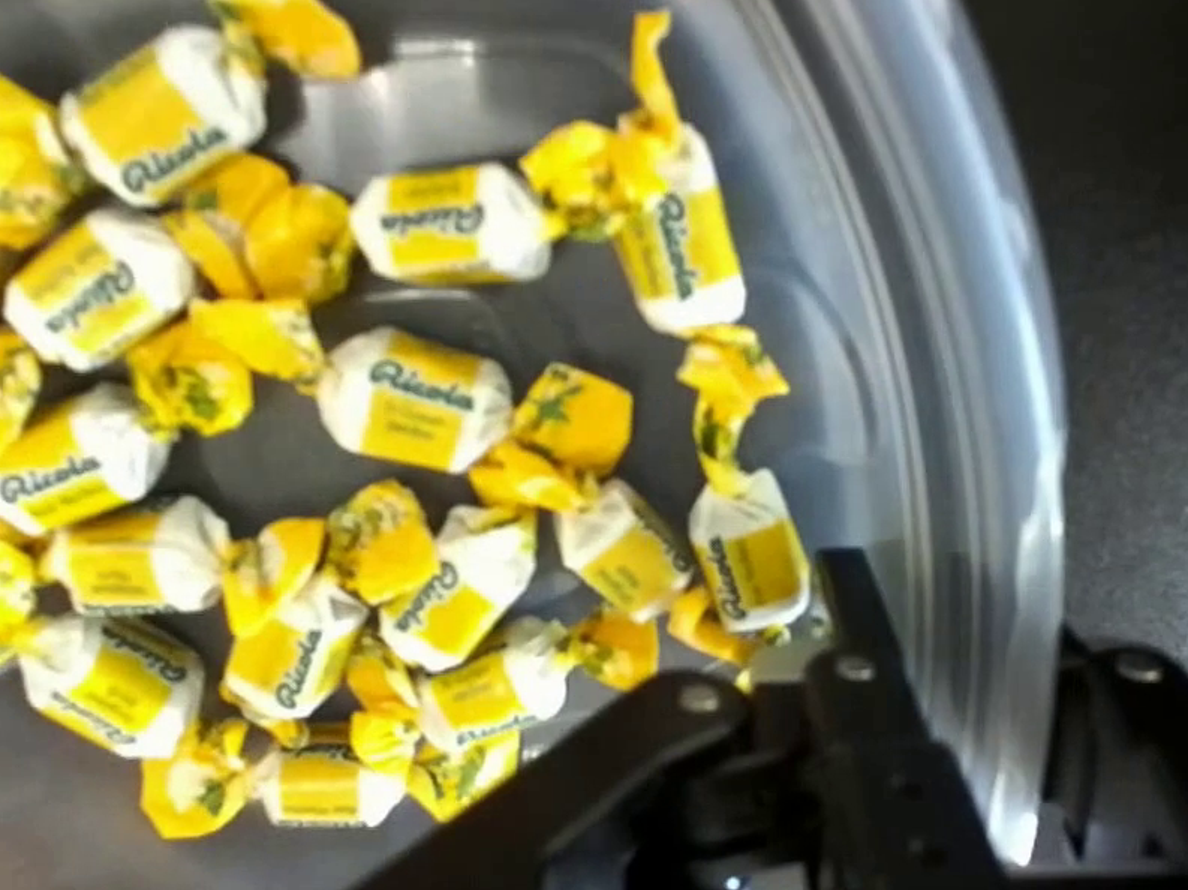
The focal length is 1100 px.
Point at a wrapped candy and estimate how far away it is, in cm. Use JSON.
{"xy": [418, 394], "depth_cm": 16.8}
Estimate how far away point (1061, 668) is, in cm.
13.4
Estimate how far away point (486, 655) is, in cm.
18.5
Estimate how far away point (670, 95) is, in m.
0.16
